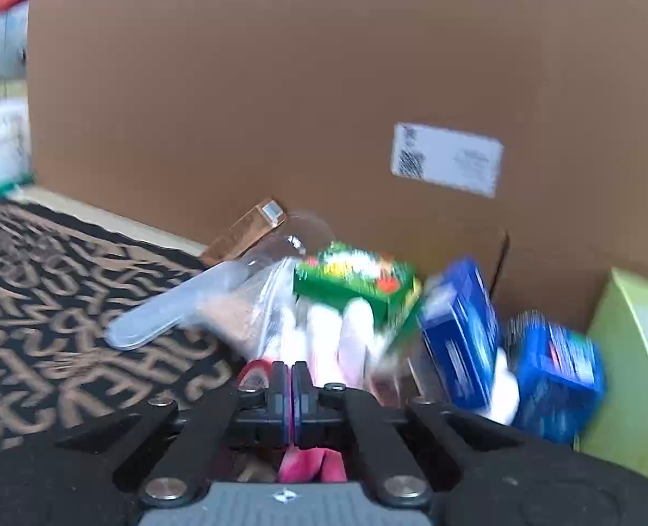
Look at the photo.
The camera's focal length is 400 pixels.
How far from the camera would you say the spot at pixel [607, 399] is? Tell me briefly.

Around 18.9 cm.

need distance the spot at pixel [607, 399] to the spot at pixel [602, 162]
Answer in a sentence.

That's roughly 16.0 cm.

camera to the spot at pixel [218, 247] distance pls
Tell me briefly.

About 35.2 cm from the camera.

